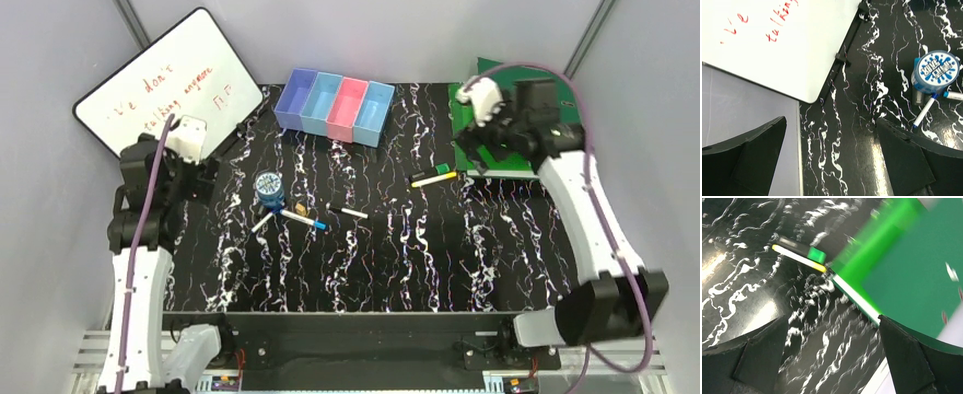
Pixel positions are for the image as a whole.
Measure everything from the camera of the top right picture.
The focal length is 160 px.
[request] How far is it, along the gripper's heading, from the fingertips to the round blue tape-like roll @ <936, 70>?
[reply] 13.1 cm
